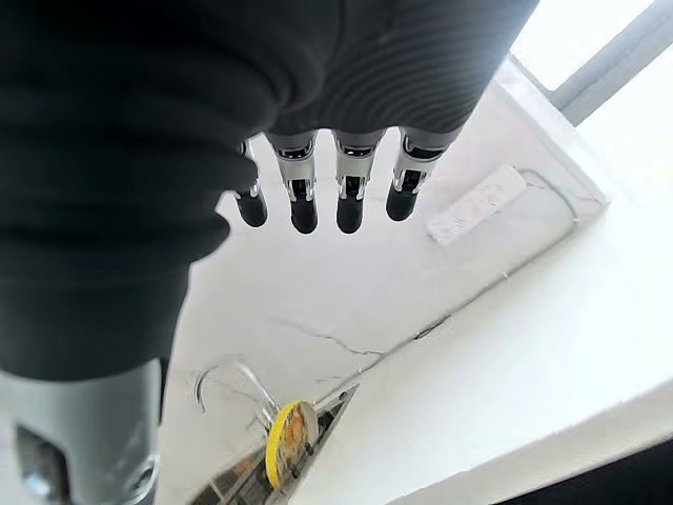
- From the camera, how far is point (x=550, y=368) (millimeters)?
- 344 millimeters
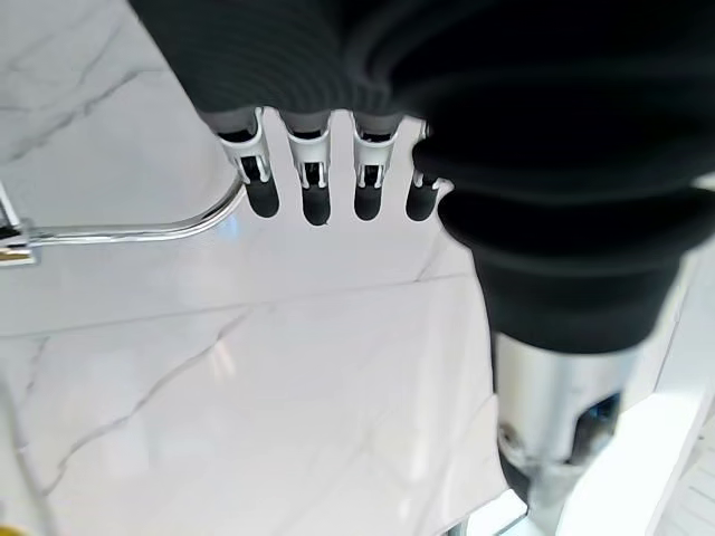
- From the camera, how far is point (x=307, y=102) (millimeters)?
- 75 millimeters
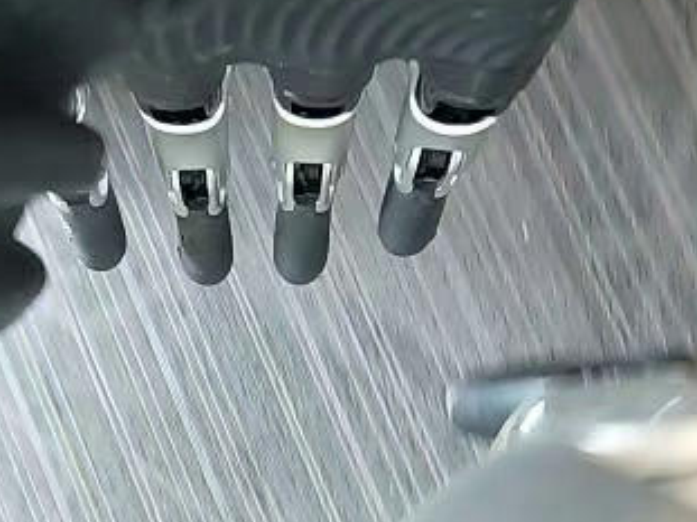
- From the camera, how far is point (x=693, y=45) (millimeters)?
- 563 millimeters
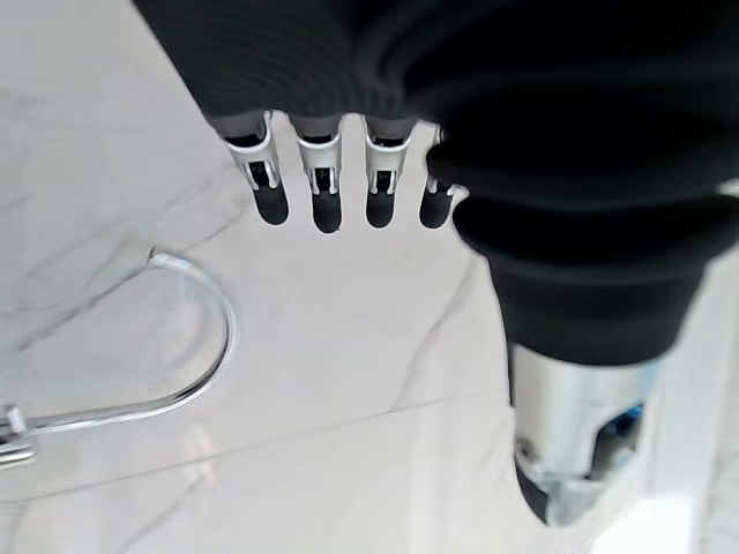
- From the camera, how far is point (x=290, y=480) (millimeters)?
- 664 millimeters
